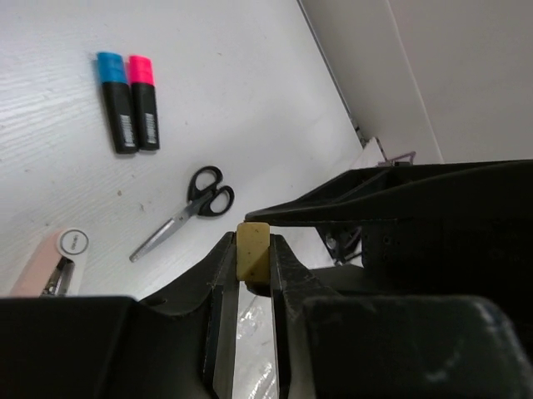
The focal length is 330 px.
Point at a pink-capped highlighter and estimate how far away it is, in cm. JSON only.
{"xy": [141, 74], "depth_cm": 35.4}
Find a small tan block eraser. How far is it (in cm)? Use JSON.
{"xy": [252, 234], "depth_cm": 12.7}
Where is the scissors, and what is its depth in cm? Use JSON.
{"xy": [201, 199], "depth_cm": 39.6}
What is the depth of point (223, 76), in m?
0.47
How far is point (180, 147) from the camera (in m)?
0.39
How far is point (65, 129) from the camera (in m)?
0.30
